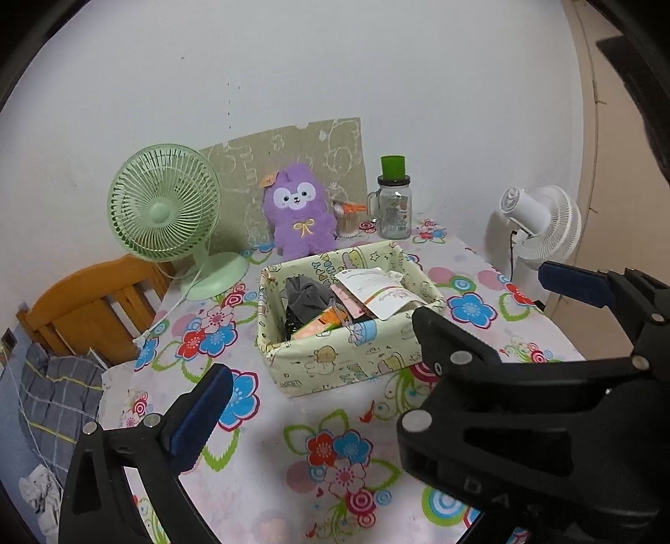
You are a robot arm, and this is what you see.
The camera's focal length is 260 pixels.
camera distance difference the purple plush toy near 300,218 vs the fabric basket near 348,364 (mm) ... 251
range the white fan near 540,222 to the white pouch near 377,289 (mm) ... 672
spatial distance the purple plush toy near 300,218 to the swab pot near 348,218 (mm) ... 124
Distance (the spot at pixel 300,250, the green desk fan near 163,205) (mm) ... 289
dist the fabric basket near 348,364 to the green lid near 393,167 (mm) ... 418
